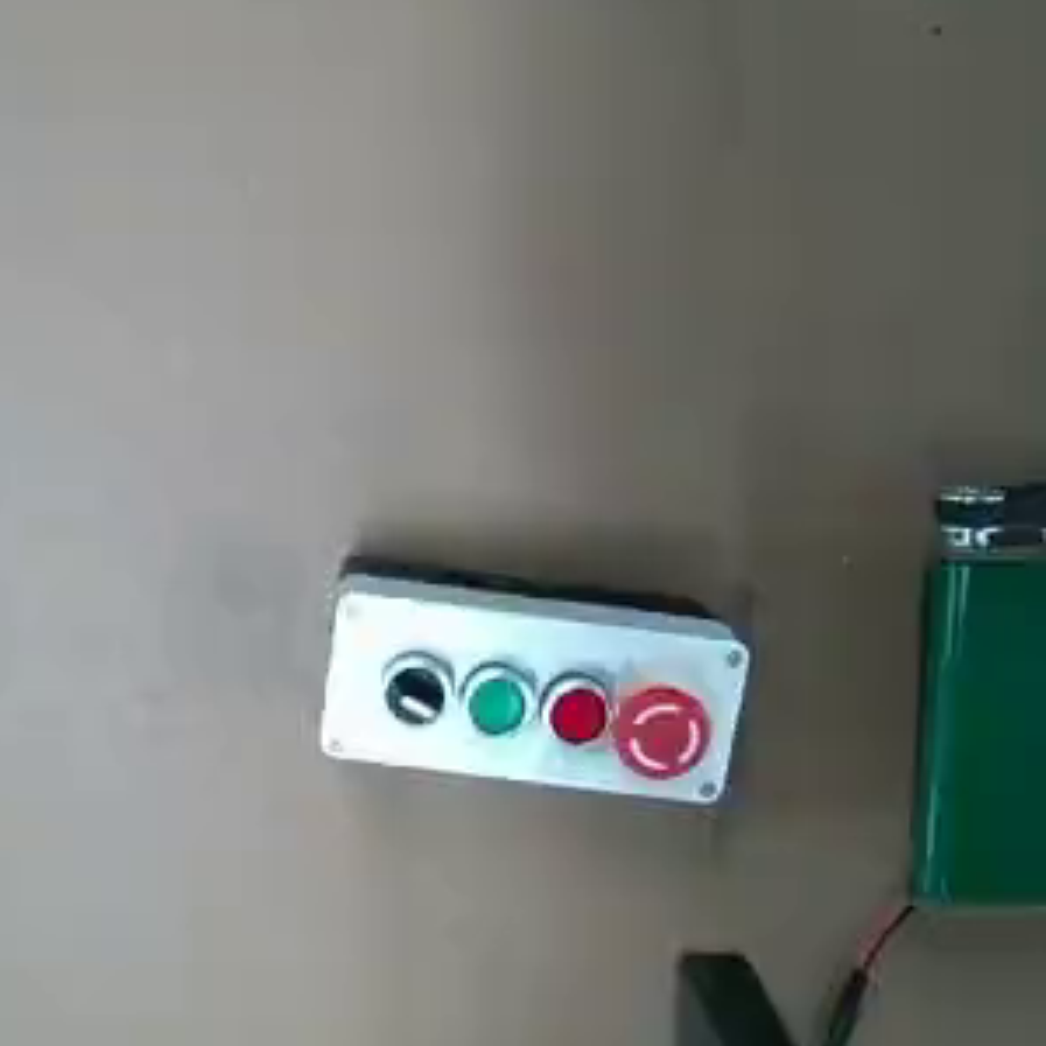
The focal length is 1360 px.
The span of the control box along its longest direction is 170 mm.
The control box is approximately 79 mm in width.
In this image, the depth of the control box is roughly 550 mm.
